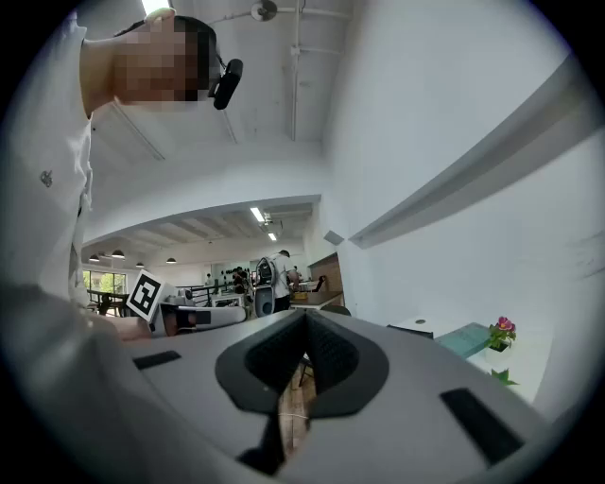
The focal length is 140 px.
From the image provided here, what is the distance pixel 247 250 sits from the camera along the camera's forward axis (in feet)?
17.279

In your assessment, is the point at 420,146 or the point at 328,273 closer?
the point at 420,146

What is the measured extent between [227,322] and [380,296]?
1.456 meters

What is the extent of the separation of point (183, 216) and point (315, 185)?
1.965 metres

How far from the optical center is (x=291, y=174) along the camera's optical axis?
5.936 feet

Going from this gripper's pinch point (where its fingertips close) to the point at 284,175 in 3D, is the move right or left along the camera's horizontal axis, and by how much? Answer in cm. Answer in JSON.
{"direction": "left", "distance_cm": 28.1}

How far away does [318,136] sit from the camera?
1897 millimetres

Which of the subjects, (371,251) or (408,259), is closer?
(408,259)

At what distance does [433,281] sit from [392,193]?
58.4 cm

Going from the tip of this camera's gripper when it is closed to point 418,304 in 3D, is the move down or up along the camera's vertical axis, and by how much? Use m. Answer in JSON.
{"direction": "down", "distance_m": 0.391}

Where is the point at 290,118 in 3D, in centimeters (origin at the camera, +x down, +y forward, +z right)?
(-177.4, 169.8, -21.8)

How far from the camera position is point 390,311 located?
43.49 inches

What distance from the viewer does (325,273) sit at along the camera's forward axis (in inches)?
149.73

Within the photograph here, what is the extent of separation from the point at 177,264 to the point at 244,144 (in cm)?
590.5

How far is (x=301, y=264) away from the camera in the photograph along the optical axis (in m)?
5.439

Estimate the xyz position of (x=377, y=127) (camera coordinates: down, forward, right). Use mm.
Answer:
(-699, 686, 442)

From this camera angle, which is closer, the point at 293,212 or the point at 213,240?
the point at 293,212

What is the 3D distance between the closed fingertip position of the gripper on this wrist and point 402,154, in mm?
865

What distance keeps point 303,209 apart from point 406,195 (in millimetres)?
3047

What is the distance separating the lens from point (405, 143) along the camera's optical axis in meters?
0.547

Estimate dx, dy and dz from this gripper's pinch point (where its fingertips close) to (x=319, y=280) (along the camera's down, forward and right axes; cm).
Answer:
(100.0, 360.2, 38.8)

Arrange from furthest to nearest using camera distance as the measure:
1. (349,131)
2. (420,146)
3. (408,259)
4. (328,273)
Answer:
(328,273), (349,131), (408,259), (420,146)

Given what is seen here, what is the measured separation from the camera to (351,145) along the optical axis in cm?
108.6

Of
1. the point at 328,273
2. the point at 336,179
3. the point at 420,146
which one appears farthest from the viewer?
the point at 328,273

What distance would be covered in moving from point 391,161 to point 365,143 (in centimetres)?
32.7

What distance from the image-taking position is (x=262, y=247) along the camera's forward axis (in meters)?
5.363

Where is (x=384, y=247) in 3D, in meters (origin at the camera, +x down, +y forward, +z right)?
(0.056, 1.146, 0.680)
